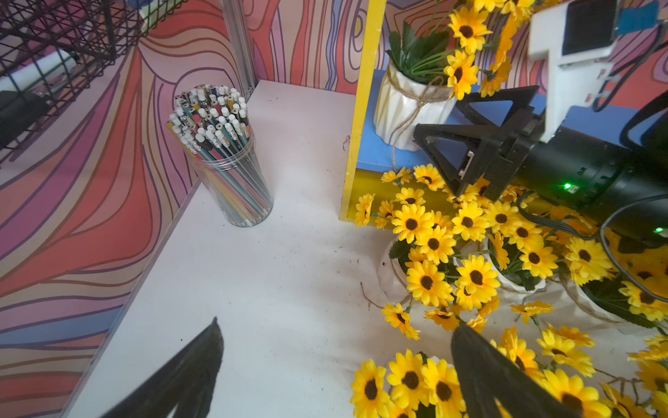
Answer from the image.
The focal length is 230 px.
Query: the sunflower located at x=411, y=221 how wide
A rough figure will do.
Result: 4 cm
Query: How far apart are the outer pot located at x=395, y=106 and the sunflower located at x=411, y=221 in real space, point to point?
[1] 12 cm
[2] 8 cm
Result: 1
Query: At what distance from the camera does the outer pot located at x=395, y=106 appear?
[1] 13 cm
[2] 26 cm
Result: 2
